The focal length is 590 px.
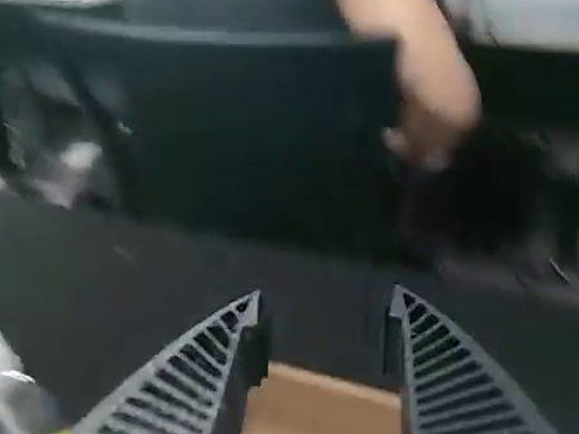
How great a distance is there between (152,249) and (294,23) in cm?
33.1

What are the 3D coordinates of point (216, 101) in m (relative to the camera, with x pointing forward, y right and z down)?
(0.698, -0.085, -0.136)

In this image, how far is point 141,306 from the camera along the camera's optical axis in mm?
497

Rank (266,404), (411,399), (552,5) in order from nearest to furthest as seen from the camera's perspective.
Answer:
(411,399) < (266,404) < (552,5)

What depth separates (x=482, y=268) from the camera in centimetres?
149.8

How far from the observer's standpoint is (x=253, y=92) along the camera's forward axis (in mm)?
677

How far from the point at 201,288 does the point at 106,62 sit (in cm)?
33.9

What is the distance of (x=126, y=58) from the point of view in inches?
27.08

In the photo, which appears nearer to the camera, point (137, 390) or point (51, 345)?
point (137, 390)

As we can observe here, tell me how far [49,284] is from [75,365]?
0.111 metres

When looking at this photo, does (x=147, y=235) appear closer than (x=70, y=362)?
No

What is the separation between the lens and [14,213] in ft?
2.087

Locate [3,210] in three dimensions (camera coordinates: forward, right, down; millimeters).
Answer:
(643, -302, -7)

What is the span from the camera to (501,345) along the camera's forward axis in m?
0.434

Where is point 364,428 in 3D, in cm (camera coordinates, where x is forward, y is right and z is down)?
(35.1, 4.5, 12.5)

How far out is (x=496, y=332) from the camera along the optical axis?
445 mm

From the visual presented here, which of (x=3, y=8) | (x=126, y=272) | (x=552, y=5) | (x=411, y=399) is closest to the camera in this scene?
(x=411, y=399)

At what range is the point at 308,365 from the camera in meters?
0.430

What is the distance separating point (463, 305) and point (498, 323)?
31 millimetres

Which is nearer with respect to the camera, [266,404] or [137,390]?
[137,390]

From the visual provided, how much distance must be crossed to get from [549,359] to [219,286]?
26.8 cm

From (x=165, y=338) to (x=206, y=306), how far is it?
0.044m

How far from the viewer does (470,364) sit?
0.103m
